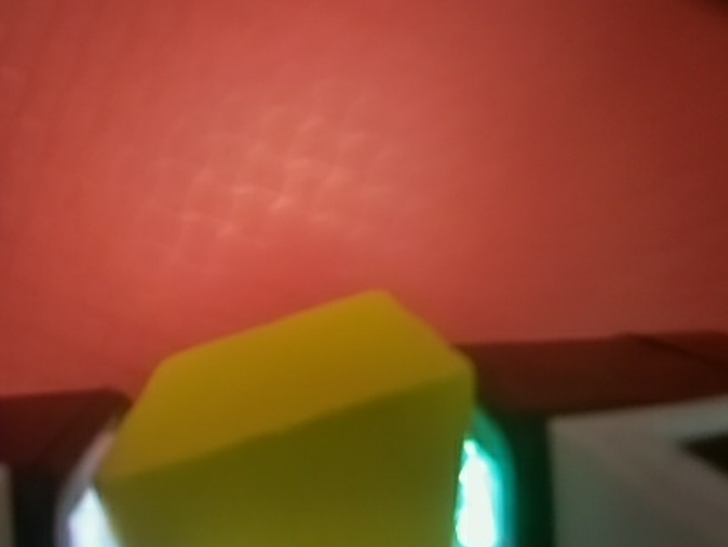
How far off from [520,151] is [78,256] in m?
0.091

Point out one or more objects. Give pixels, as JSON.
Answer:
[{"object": "wedge", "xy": [297, 480]}]

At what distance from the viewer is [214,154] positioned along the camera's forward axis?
0.108 metres

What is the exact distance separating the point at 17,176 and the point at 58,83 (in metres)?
0.021

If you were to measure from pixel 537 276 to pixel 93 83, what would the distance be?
0.098 metres

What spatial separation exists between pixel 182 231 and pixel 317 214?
0.027 metres

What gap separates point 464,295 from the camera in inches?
4.54

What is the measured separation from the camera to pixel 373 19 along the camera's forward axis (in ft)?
0.361

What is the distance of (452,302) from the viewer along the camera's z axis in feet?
0.378

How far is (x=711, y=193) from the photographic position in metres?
0.121

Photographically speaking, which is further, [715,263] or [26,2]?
[715,263]

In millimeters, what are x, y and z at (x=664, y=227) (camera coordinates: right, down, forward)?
(61, -9, 120)

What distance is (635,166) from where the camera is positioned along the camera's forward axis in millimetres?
119

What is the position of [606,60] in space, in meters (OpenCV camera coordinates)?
(0.050, -0.043, 0.117)

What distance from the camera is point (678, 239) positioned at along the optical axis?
0.396ft

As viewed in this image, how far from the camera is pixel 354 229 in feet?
0.367

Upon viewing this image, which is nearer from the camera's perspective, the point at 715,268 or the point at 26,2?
the point at 26,2
